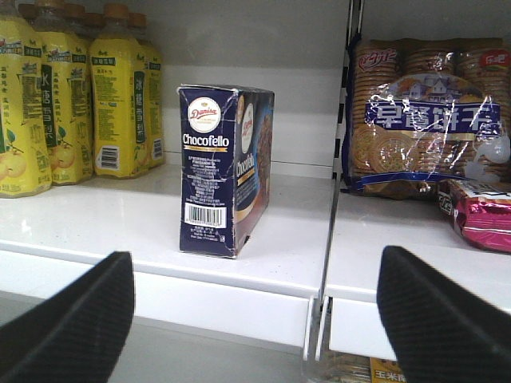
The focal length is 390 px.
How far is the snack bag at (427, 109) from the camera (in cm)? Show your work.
Actual size: about 17.9 cm
Endpoints: (427, 41), (427, 198)
Size in pixels = 198 - 41 = 157 px
Distance from the camera = focal length * actual size / size in pixels = 390 * 17.9 / 157 = 44.5 cm
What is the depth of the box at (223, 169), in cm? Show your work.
Actual size: about 12.0 cm
Endpoints: (221, 256), (226, 85)
Size in pixels = sqrt((226 - 221)^2 + (256 - 85)^2) = 171 px
Distance from the camera = focal length * actual size / size in pixels = 390 * 12.0 / 171 = 27.4 cm
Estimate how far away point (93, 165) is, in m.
0.508
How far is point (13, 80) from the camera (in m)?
0.385
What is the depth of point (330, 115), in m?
0.556
